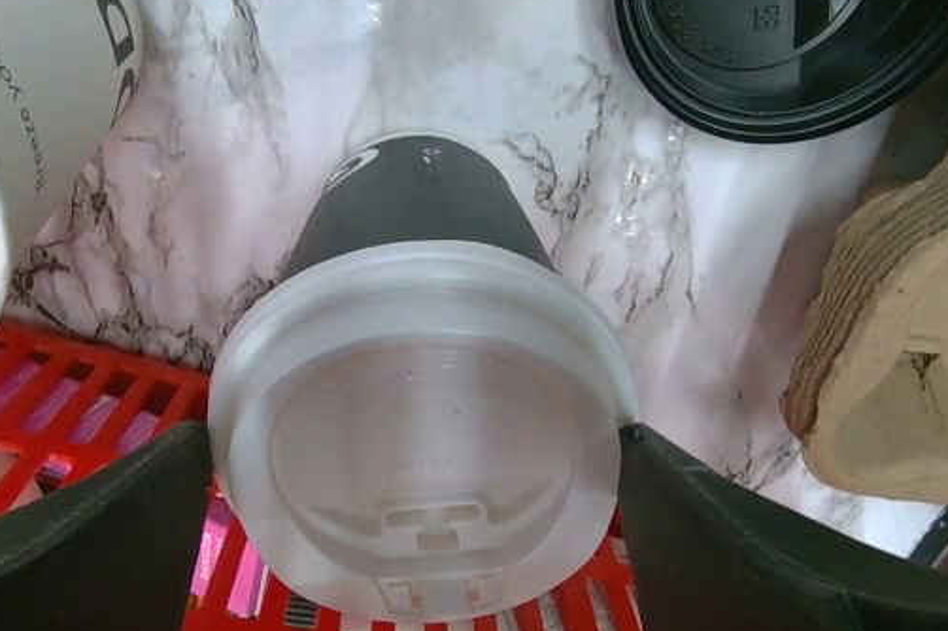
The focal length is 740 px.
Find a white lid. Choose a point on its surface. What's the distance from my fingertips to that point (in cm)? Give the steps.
Where the fingertips would meet: pixel (415, 440), depth ≈ 14.9 cm
White lid: pixel (423, 403), depth ≈ 13.2 cm
Ahead = object depth - fingertip depth = 13.2 - 14.9 = -1.7 cm
Right of the fingertips ≈ 0.2 cm
Down from the fingertips ≈ -0.9 cm
Total distance = √(ahead² + right² + down²) = √((-1.7)² + 0.2² + (-0.9)²) = 1.9 cm
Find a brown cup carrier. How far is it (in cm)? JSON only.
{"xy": [914, 399], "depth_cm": 23.7}
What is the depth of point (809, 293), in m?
0.258
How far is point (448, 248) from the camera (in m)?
0.124
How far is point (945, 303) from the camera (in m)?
0.236
